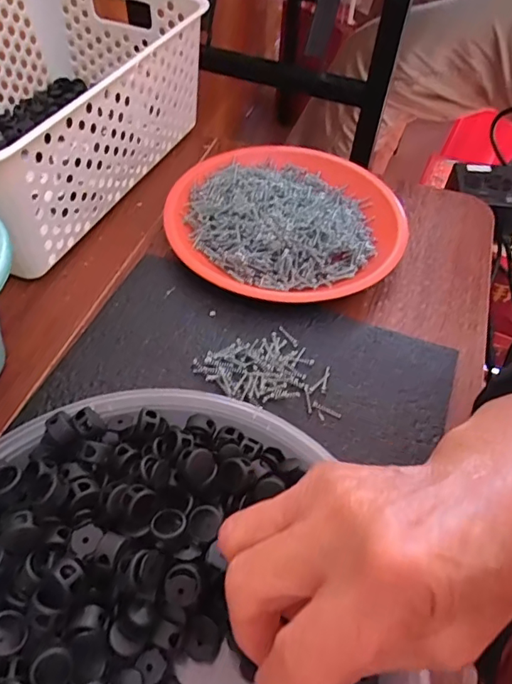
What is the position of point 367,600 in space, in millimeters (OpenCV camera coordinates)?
(32, 75, 143)

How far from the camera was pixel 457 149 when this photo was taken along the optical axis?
96.0 cm

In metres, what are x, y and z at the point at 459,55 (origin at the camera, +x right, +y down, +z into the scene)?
(0.293, -0.411, 0.728)

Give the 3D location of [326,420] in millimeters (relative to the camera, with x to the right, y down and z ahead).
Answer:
(45, 50, 317)

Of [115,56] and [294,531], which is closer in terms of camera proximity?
[294,531]

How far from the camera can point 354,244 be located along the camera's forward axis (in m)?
0.403

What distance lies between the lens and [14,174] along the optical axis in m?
0.314

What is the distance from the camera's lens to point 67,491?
235 millimetres

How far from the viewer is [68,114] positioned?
1.108 ft

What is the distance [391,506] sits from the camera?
16.1 cm

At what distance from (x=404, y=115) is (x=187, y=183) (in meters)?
0.574

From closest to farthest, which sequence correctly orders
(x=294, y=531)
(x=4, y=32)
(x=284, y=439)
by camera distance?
(x=294, y=531)
(x=284, y=439)
(x=4, y=32)

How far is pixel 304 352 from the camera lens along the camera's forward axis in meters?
0.346

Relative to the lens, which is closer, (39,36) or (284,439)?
(284,439)

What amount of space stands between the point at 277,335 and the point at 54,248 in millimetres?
186

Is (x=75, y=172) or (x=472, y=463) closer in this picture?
(x=472, y=463)

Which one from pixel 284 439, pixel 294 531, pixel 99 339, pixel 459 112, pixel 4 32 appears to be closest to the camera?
pixel 294 531

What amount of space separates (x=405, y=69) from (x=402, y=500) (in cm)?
79.3

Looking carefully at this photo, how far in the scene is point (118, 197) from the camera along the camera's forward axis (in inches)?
17.29

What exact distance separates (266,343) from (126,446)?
0.414ft

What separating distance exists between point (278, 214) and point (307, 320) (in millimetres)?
95

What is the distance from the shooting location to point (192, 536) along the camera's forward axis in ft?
0.776

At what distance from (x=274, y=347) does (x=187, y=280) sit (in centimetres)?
9.2
